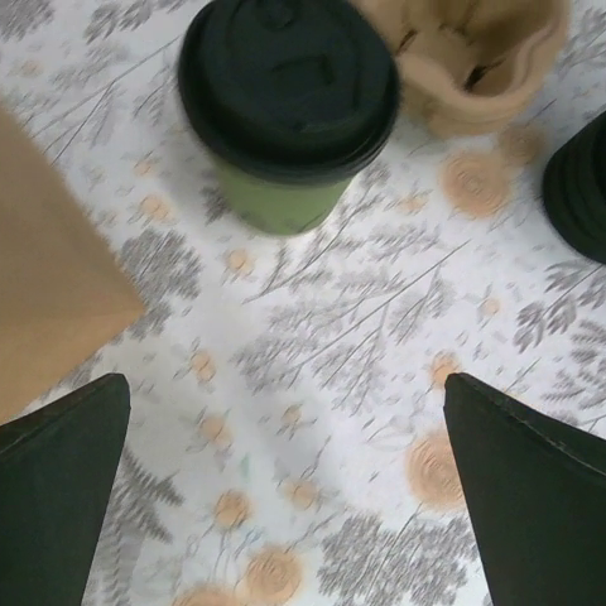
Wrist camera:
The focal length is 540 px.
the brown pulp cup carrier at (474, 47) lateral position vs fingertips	10.9 centimetres to the right
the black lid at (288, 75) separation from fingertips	11.7 centimetres
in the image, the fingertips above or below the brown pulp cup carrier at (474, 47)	below
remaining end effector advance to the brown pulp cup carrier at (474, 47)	24.8 centimetres
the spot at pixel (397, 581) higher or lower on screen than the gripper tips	lower
